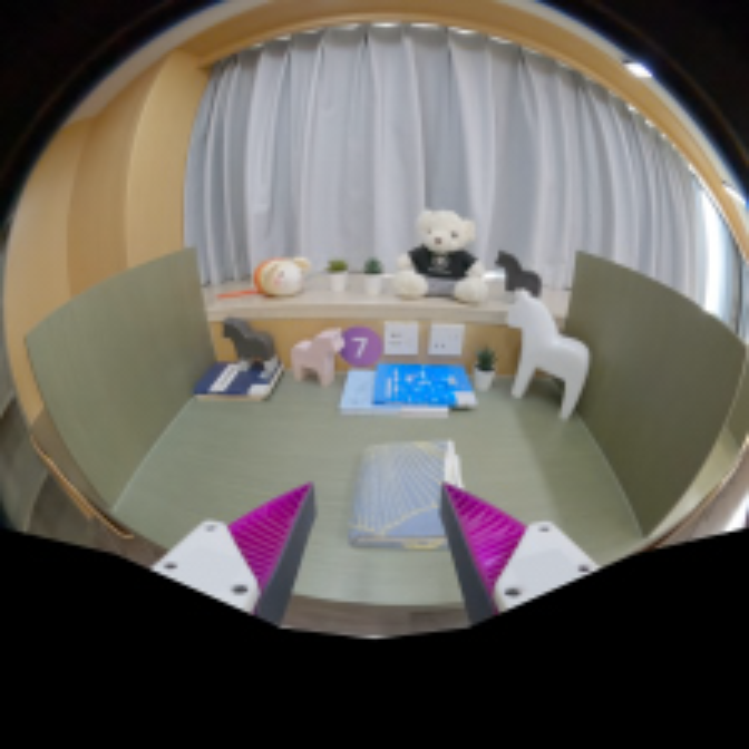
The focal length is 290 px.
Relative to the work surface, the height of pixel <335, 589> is zero inches.
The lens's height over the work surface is sixteen inches.
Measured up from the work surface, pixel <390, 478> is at one inch.
